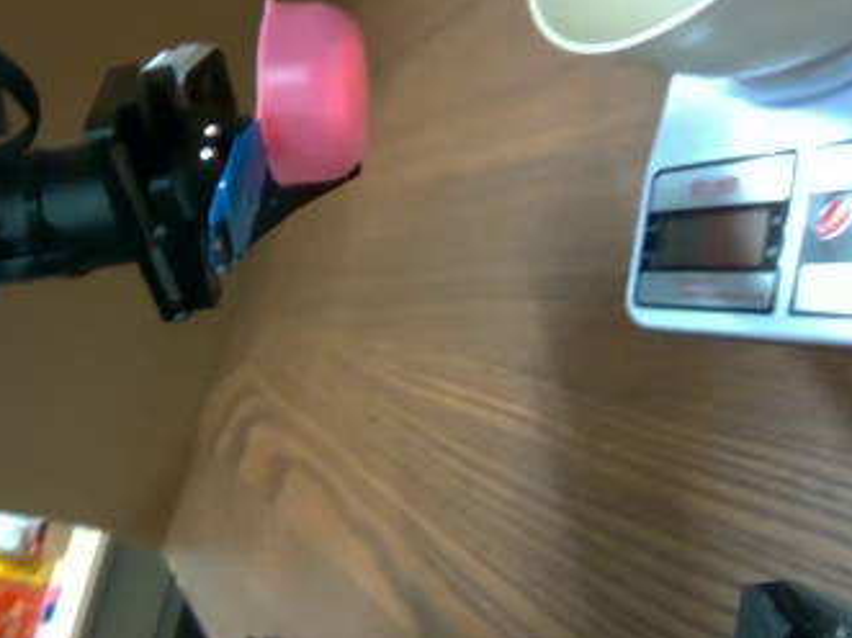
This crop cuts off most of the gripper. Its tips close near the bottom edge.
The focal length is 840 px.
In the pointing direction, the distance still to close between the jaws and the small pink plastic scoop is 247 mm.
In tool coordinates, the vertical delta from the gripper's pointing axis to the small pink plastic scoop is 26 mm up.
Relative to the gripper, the small pink plastic scoop is on the left.
